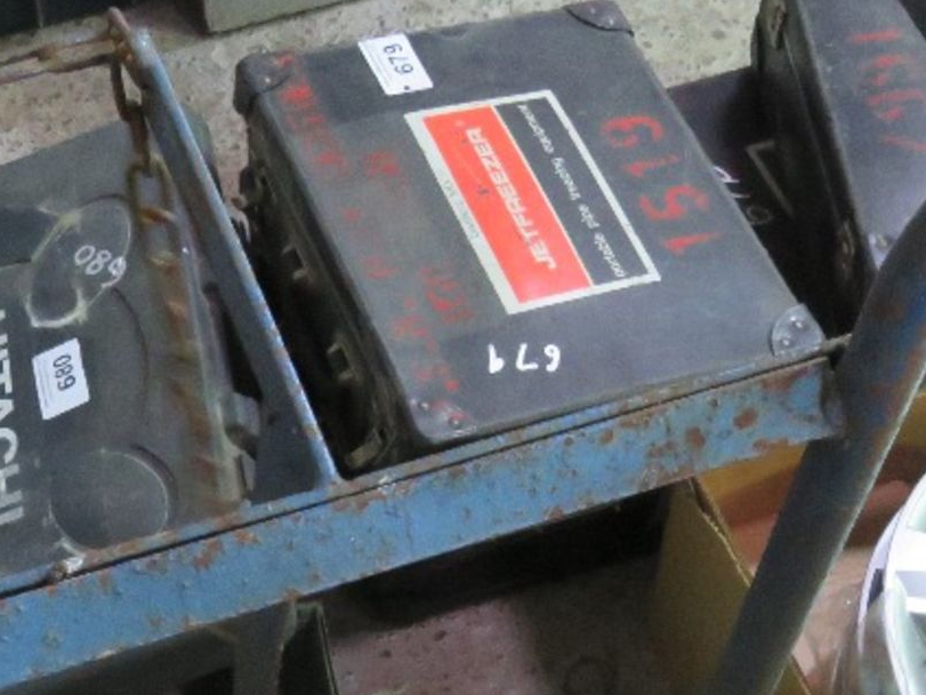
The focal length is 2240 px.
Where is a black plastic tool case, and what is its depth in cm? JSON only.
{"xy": [494, 231], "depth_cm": 140.4}
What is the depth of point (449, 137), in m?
1.44
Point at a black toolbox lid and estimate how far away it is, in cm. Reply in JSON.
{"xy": [6, 378], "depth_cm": 145.1}
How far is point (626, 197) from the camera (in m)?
1.43
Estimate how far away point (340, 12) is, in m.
1.91
